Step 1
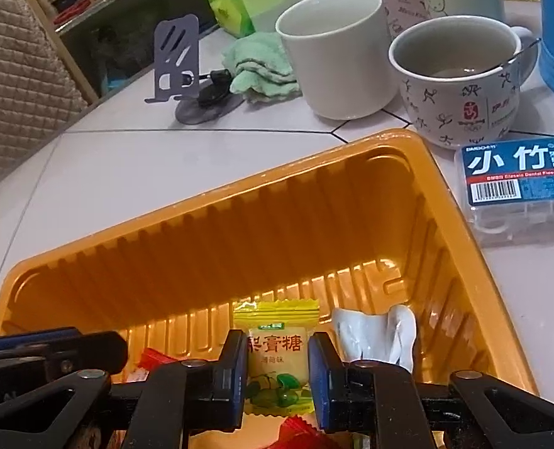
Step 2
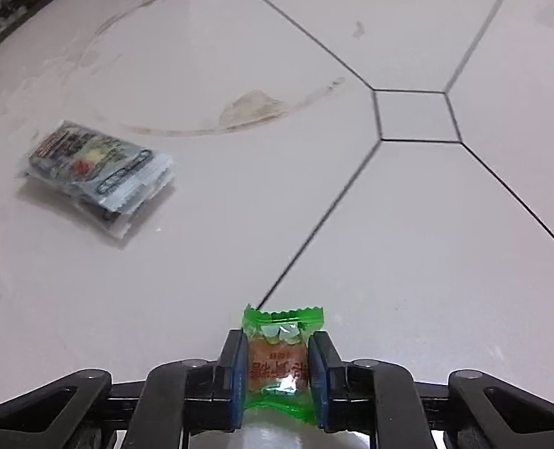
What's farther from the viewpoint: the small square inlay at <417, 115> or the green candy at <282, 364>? the small square inlay
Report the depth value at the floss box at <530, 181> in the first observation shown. 9 in
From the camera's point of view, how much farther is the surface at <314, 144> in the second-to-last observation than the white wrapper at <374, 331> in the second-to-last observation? 6 in
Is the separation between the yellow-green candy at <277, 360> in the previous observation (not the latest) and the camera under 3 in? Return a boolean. false
